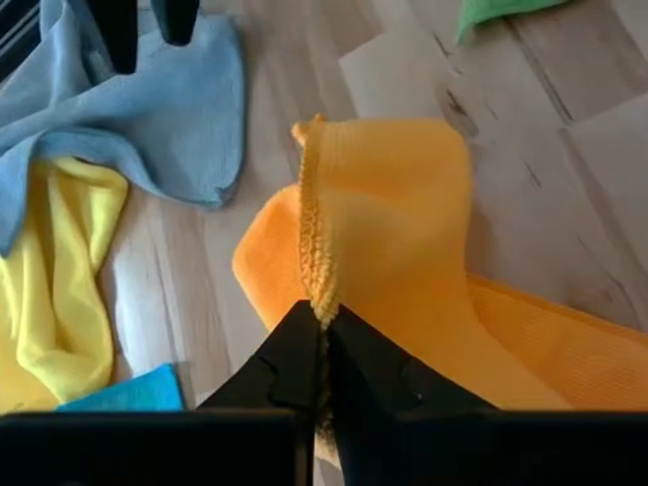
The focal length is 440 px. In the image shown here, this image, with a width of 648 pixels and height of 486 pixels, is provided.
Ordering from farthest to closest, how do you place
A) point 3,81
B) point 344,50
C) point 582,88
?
point 3,81, point 344,50, point 582,88

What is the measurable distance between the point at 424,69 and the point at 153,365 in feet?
0.89

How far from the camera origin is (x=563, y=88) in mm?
230

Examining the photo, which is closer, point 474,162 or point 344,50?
point 474,162

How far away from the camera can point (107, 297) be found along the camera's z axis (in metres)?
0.34

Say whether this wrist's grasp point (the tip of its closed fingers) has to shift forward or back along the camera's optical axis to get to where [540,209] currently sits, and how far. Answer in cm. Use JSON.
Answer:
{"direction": "forward", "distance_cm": 11.5}

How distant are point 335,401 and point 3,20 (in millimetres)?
553

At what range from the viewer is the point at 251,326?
0.923ft

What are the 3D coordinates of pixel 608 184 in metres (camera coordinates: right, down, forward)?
(0.132, -0.027, 0.215)

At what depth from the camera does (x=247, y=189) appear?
11.84 inches

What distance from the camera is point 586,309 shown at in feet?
0.69

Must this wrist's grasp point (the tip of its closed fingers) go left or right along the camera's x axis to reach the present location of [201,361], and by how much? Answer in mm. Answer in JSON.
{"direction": "left", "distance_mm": 85}

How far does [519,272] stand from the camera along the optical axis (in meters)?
0.22

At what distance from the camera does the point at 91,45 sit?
0.36 meters

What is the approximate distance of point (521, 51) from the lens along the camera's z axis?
0.24m

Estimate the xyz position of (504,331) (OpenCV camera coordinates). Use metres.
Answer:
(0.084, 0.042, 0.213)

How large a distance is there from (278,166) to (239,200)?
0.04m

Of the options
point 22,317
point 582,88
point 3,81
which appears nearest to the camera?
point 582,88

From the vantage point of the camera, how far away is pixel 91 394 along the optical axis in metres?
0.32

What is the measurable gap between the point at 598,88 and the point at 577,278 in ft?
0.31

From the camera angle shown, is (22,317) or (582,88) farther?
(22,317)

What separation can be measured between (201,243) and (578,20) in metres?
0.26

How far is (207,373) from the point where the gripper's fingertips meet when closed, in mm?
209

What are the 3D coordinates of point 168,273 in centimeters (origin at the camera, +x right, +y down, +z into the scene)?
(-11.7, 2.3, 31.9)

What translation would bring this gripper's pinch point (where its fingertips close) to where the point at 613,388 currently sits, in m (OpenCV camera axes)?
(0.122, 0.042, 0.085)

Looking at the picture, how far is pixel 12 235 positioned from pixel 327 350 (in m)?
0.36

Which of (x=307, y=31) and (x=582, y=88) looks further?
(x=307, y=31)
